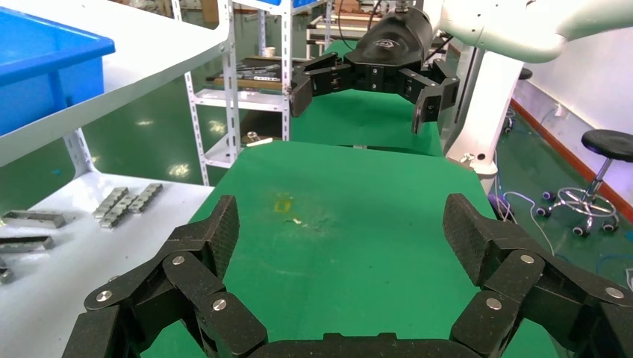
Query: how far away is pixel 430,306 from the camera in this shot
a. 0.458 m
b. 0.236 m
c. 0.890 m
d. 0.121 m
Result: a.
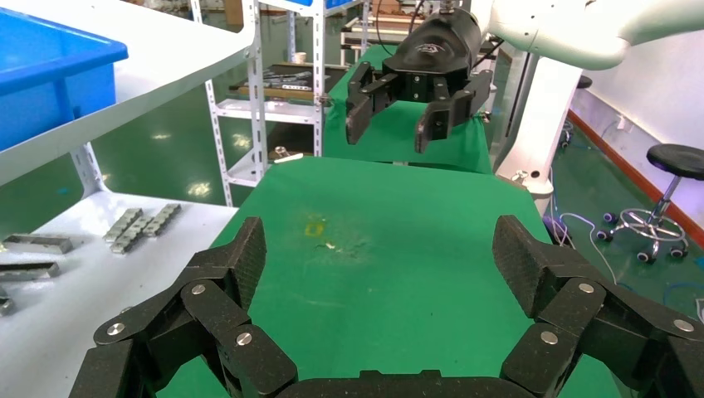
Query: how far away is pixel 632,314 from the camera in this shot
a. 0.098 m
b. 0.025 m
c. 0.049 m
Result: a.
